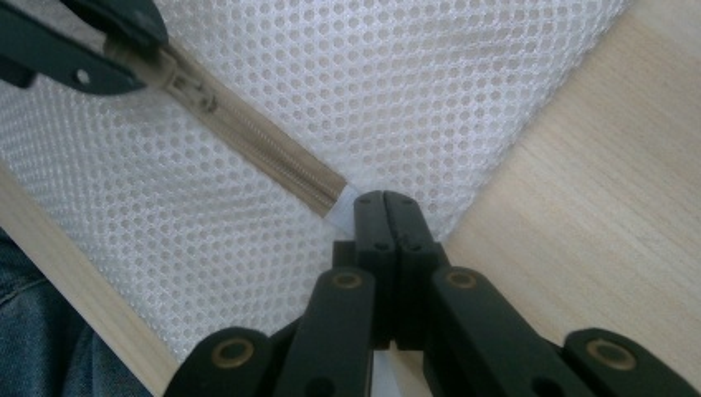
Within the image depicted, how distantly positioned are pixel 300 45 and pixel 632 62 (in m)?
0.093

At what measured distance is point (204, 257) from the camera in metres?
0.113

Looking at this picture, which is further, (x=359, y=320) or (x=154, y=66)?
(x=154, y=66)

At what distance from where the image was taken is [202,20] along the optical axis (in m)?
0.108

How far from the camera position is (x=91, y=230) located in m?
0.118

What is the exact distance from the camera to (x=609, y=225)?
99 millimetres

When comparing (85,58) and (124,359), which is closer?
(85,58)

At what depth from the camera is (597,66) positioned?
3.90 inches

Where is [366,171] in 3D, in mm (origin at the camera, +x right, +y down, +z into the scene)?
(5, -8, 107)

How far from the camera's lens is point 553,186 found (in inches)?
3.97

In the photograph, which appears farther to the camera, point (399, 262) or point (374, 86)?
point (374, 86)

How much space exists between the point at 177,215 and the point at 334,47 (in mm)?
71

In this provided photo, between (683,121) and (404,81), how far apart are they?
7.6 centimetres

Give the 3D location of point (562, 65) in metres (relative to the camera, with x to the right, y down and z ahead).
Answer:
(0.059, -0.037, 0.098)

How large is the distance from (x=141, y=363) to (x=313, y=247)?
72mm

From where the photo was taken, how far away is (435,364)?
6.6 cm

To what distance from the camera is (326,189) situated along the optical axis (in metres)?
0.108

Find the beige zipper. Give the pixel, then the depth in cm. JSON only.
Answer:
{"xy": [250, 139], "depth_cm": 10.9}
